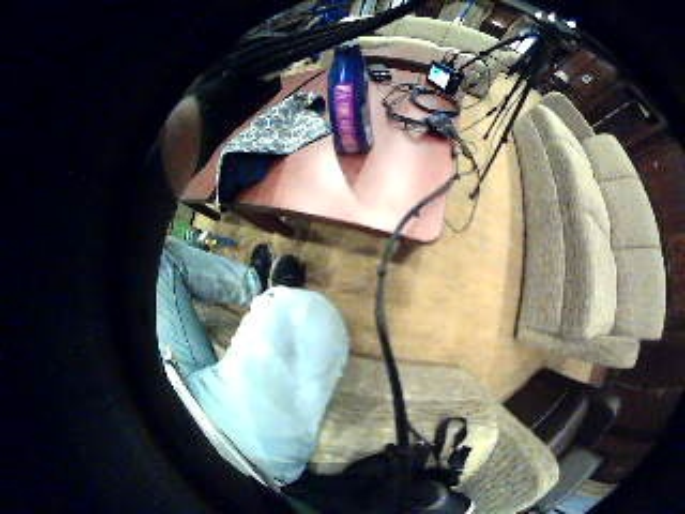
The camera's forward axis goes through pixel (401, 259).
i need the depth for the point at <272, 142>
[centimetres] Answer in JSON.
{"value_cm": 28.2}
